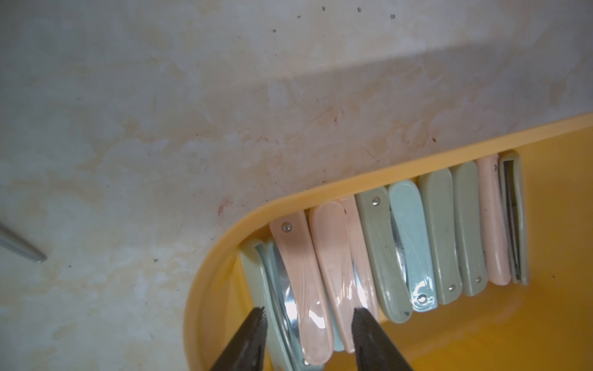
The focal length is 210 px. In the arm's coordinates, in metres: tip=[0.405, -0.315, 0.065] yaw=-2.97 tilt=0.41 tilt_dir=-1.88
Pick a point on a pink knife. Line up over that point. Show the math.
Pink knife: pixel (305, 273)
Spot straight below the gripper: (293, 283)
Error right in the picture ≈ 0.008 m
Error up in the picture ≈ 0.005 m
Picture right, in the arm's axes = (cos(yaw), sin(yaw)) = (cos(-2.97), sin(-2.97)) = (-0.985, -0.171)
Picture up, in the arm's axes = (-sin(yaw), cos(yaw)) = (0.171, -0.985)
Move = error right × picture right + error up × picture up = 0.008 × (-0.985, -0.171) + 0.005 × (0.171, -0.985) = (-0.007, -0.006) m
New position = tip + move = (0.405, -0.315) + (-0.007, -0.006) = (0.398, -0.321) m
Distance to move = √((-0.007)² + (-0.006)²) = 0.009 m
Lined up to begin with (within 0.02 m)? 0.009 < 0.02, so yes
